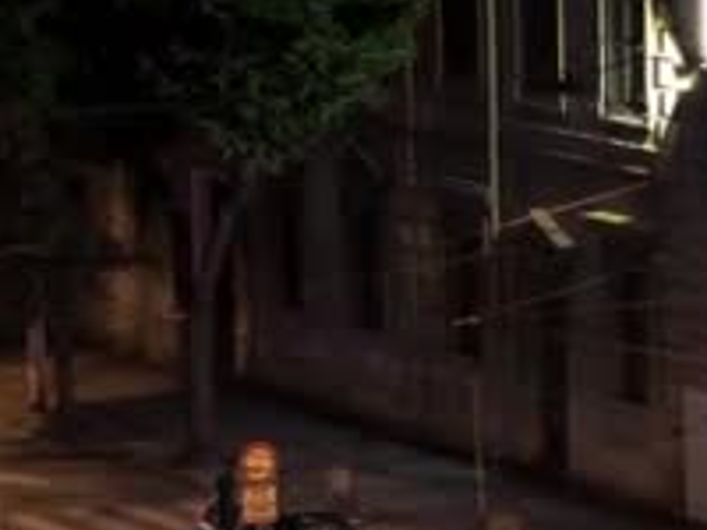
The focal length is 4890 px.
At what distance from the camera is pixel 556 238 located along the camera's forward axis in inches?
2555

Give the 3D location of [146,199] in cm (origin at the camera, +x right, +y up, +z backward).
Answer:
(-317, 100, -7491)

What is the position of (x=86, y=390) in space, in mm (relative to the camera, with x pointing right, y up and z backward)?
(-4028, -1894, -73660)

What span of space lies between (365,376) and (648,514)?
321 inches

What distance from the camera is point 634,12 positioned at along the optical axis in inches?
2510

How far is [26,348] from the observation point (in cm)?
7540

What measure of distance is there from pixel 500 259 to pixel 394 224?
3171 millimetres

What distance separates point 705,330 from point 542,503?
3.76 metres

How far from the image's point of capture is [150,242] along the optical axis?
2969 inches

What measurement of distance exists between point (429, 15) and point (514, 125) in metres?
2.40

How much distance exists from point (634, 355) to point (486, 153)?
442cm

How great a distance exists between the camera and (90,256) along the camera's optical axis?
69.0m

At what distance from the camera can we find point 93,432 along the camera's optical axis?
70.3 metres

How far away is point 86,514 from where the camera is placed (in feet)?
212

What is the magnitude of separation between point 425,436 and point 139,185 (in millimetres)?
8095

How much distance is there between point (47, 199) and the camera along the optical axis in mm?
67883

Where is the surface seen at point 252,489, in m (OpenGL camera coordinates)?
(-1.14, -2.54, -55.30)

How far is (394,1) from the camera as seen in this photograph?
64399 millimetres
